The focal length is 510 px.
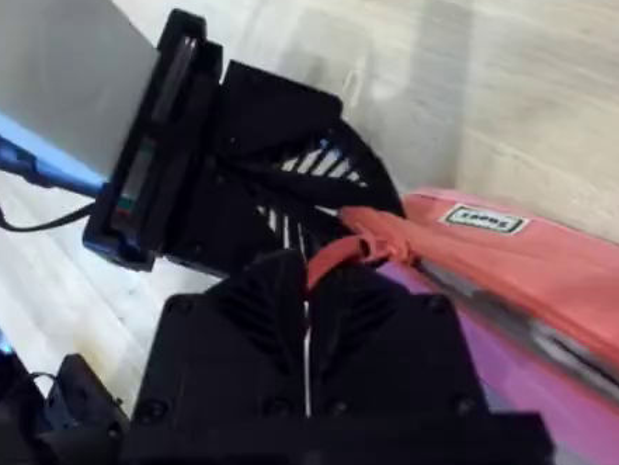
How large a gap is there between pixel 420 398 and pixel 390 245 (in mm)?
104

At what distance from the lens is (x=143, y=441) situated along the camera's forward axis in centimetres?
10.0

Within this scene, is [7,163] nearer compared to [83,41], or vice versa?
[83,41]

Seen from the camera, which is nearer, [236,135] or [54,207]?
[236,135]

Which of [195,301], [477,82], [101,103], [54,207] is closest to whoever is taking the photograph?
[195,301]

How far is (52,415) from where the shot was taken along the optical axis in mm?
479

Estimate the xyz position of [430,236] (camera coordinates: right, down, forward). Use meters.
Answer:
(0.050, 0.002, 0.215)

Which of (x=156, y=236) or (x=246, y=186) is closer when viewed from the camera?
(x=156, y=236)

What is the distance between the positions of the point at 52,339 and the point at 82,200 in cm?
14.2

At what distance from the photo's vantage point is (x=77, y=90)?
0.158 metres

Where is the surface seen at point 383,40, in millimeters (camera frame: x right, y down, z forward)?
(48, -124, 330)

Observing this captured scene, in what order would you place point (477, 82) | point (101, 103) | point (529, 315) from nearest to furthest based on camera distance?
1. point (101, 103)
2. point (529, 315)
3. point (477, 82)

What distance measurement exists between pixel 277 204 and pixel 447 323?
9.8 centimetres

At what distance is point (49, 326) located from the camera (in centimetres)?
51.3

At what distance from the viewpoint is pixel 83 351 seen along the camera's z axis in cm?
47.8

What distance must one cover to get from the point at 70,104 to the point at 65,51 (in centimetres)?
1.6

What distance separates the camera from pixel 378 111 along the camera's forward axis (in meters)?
0.328

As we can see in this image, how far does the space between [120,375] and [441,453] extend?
405mm

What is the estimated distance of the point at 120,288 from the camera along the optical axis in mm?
456

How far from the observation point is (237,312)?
5.73 inches

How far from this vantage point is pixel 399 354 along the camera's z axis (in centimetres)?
12.7

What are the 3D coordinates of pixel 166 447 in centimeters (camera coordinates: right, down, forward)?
(-2.7, 4.1, 9.8)

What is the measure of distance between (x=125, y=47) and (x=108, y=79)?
13mm
